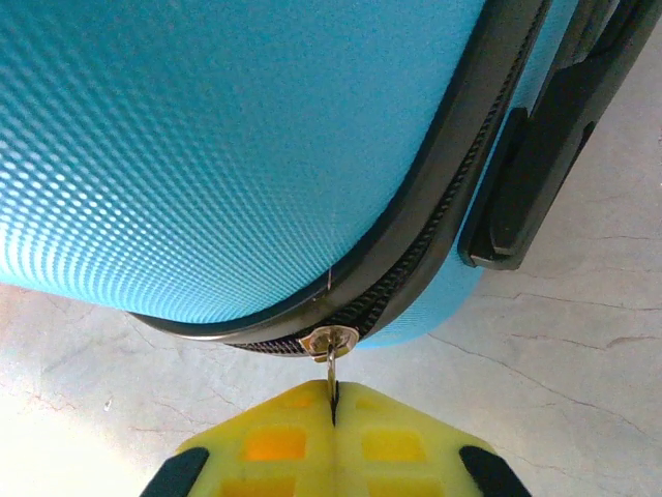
pixel column 138, row 356 camera distance (inches): 10.7
real distance pixel column 367, row 206 to pixel column 219, row 352 (inches): 7.2
front-most of pixel column 281, row 427, pixel column 219, row 352: pixel column 281, row 427
viewer distance to pixel column 33, row 358 (inches): 13.2
pixel column 367, row 206 farther than pixel column 280, row 105 by (inches): 0.8
measured depth of pixel column 249, row 154 (inches): 2.6
real distance pixel column 281, row 427 to pixel column 33, row 358 (inches): 14.2
